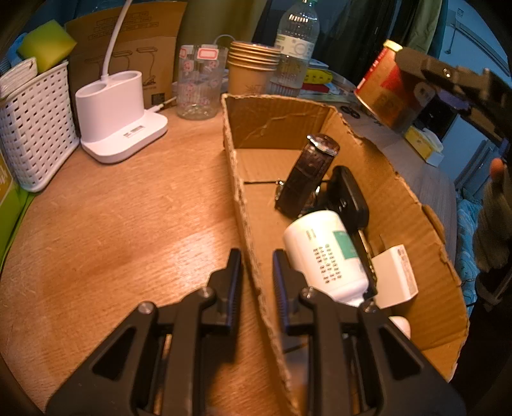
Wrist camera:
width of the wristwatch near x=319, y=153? It's about 2.3 centimetres across.
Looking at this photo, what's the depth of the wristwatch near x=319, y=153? 12.9 centimetres or so.
